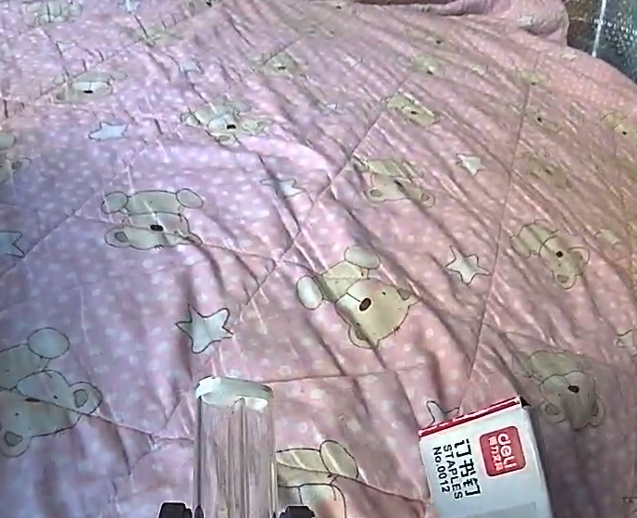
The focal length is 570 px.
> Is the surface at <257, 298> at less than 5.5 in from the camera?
No
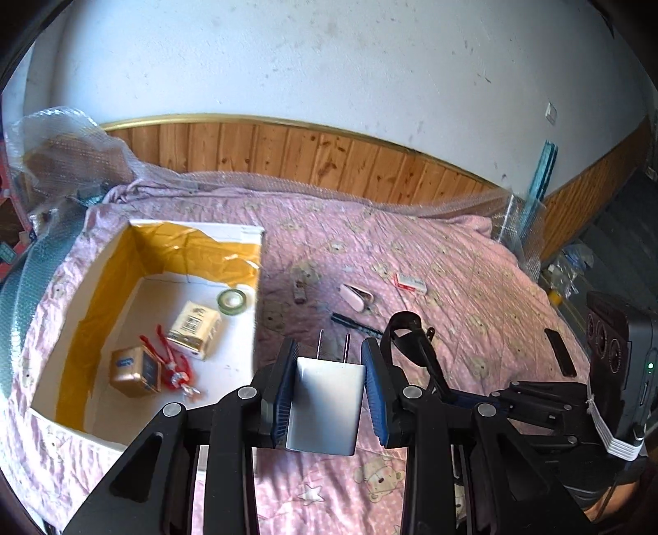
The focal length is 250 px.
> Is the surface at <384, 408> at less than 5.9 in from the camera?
Yes
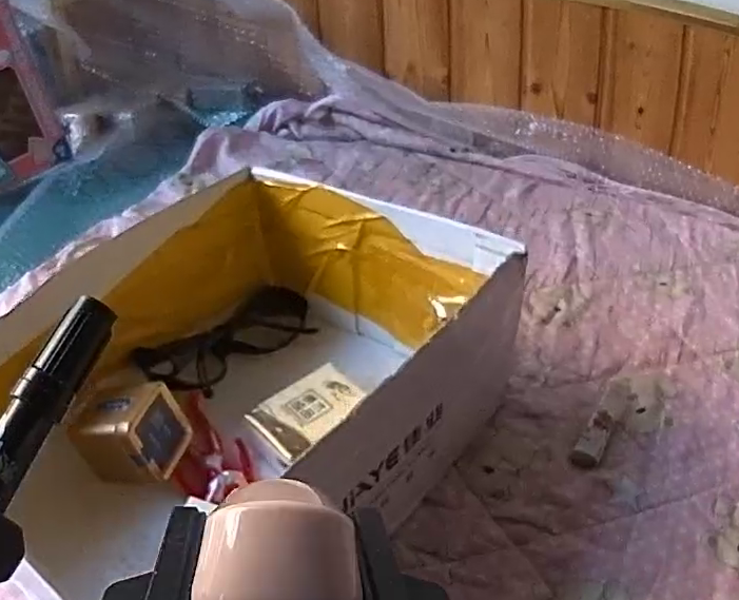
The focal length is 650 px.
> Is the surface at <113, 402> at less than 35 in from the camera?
Yes
